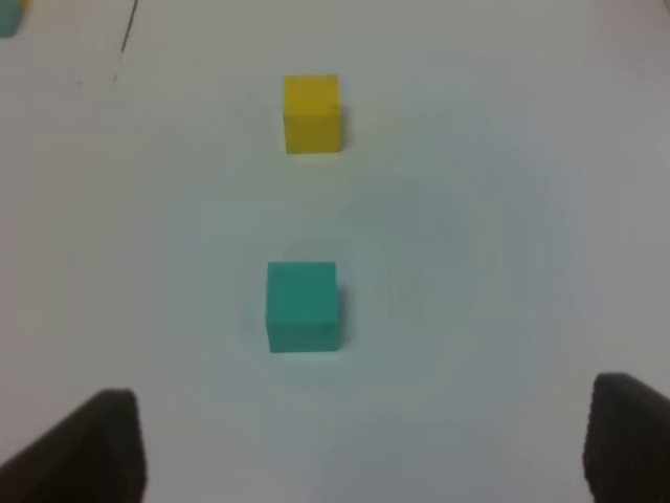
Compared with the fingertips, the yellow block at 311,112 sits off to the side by ten millimetres to the left.
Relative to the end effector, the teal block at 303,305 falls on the left.
